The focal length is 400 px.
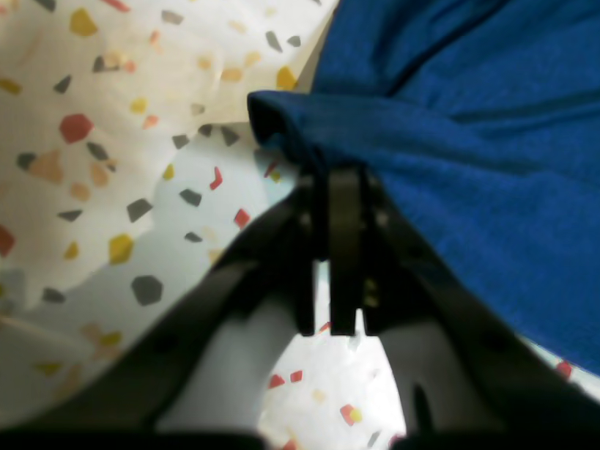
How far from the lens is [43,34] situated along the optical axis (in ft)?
0.646

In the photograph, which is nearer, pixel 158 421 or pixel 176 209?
pixel 158 421

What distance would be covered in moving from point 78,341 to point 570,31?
323mm

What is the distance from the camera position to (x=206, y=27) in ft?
0.687

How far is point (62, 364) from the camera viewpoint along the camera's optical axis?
7.48 inches

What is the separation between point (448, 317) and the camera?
0.215 ft

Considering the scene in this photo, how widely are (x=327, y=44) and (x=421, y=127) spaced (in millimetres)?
69

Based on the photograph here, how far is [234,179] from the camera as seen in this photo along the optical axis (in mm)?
209

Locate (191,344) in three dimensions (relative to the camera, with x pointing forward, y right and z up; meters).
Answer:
(0.064, -0.016, -0.018)

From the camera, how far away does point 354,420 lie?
0.214m

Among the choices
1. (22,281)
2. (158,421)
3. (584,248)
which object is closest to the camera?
(158,421)

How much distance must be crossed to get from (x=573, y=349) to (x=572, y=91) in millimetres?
157

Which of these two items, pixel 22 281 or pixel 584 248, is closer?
pixel 22 281

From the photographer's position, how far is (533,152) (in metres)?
0.224

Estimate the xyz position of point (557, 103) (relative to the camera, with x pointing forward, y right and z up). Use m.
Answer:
(0.227, 0.157, 0.074)

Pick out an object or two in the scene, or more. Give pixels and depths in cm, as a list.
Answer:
- t-shirt (554, 167): 22.6 cm
- table (4, 130): 19.3 cm

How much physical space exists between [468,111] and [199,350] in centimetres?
21.2

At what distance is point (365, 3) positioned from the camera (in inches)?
8.55
